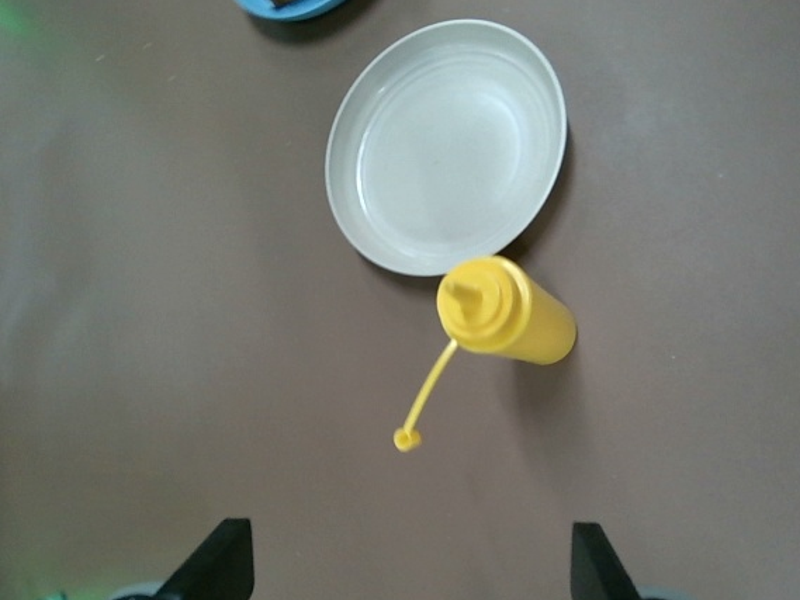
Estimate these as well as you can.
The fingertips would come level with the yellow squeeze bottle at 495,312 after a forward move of 9cm.
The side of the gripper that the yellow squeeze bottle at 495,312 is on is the right.
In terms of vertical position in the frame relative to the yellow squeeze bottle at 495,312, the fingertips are further down.
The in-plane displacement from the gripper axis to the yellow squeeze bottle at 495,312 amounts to 3cm right and 6cm up.
